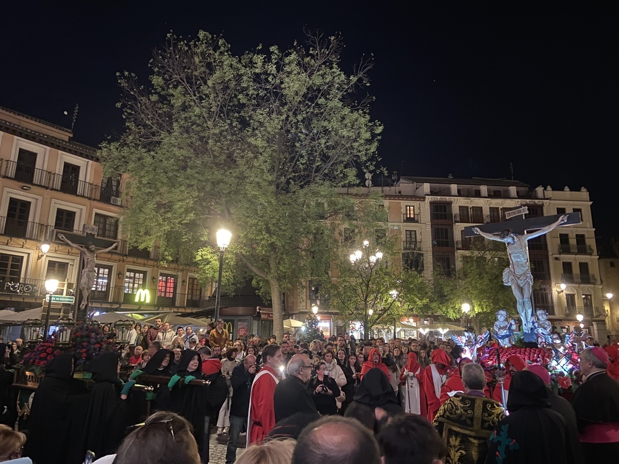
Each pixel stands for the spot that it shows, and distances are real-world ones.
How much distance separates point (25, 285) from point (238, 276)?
15308mm

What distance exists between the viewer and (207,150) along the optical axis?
18.7 metres

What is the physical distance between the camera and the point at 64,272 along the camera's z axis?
3112 cm

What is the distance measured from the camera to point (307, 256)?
65.8 feet

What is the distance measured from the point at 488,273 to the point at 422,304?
589 inches

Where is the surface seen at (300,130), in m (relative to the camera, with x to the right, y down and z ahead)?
(-0.39, -4.43, 18.88)

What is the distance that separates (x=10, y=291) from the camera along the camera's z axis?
27062mm

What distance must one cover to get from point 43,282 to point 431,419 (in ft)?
95.4

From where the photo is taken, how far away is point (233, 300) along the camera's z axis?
99.7 ft

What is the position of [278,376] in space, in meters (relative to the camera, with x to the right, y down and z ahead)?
(-0.42, 2.00, 5.97)

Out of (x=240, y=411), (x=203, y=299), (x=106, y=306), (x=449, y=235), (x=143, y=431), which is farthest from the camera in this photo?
(x=449, y=235)

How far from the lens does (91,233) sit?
44.1 feet

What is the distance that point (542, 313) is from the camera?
1509 cm

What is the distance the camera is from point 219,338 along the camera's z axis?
1316 centimetres

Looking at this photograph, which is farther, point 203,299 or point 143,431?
point 203,299

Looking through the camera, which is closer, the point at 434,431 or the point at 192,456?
the point at 192,456

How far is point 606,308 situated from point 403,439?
59.5 metres

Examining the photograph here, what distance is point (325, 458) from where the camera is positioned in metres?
1.62

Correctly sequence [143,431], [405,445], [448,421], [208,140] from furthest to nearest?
[208,140] → [448,421] → [405,445] → [143,431]

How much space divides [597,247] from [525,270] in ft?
181

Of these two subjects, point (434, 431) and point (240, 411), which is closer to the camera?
point (434, 431)

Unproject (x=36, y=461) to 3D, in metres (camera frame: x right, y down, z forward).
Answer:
(-3.50, 2.94, 5.52)

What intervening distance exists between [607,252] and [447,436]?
69.0 m
